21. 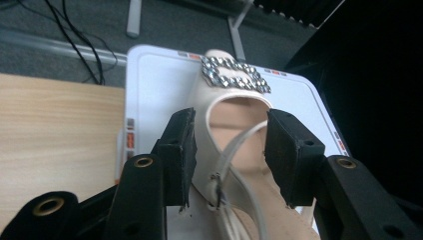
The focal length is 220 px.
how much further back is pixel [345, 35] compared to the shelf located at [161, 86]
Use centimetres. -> 99.9 cm.
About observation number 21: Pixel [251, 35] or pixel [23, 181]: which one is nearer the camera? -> Pixel [23, 181].
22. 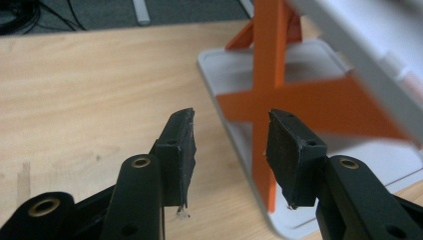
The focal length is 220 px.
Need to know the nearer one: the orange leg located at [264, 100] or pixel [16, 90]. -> The orange leg located at [264, 100].
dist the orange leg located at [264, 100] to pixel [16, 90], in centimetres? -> 27.2 cm.
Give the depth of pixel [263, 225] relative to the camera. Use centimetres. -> 21.1 cm.
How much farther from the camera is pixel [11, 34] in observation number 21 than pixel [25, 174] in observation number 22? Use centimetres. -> 80.1 cm.
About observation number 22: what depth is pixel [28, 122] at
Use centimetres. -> 22.5 cm.
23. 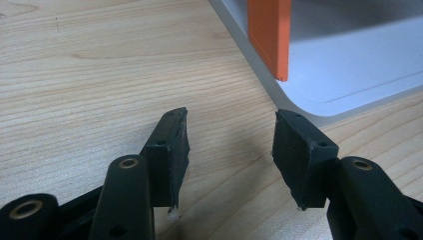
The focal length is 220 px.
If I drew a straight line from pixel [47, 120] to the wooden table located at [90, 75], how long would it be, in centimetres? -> 3.3 cm.
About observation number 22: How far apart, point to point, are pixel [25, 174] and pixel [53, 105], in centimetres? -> 7.8 cm.
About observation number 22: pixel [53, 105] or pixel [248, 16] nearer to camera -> Pixel [53, 105].
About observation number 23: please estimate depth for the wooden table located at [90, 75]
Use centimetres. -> 12.2 cm.
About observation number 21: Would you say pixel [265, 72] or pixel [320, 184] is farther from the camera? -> Pixel [265, 72].
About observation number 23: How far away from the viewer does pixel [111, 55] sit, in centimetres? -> 13.2 cm.
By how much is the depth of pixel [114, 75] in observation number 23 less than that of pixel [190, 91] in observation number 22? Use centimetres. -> 15.9 cm.
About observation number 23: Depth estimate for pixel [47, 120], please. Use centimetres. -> 10.5 cm.
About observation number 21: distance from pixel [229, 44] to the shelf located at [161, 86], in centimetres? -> 158.0 cm.
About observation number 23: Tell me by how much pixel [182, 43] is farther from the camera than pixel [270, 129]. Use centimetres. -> 2.4 cm.
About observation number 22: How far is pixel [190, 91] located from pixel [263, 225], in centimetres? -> 17.7 cm.
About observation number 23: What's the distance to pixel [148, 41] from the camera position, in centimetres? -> 14.2 cm.
